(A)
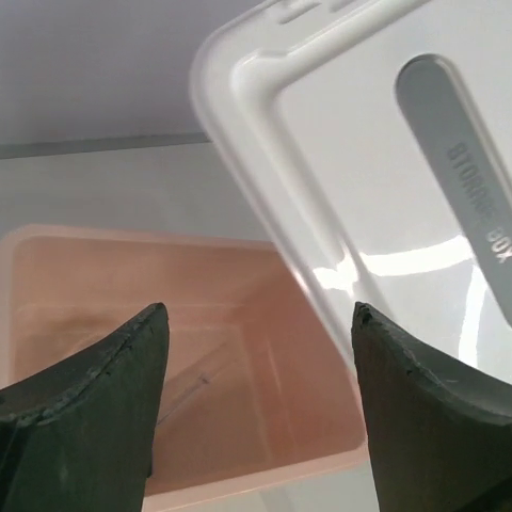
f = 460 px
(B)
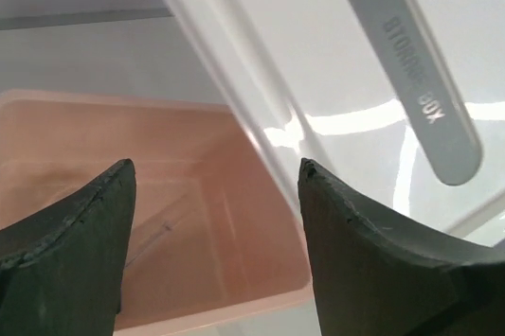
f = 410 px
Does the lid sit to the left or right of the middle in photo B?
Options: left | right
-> right
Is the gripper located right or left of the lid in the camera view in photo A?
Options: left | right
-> left
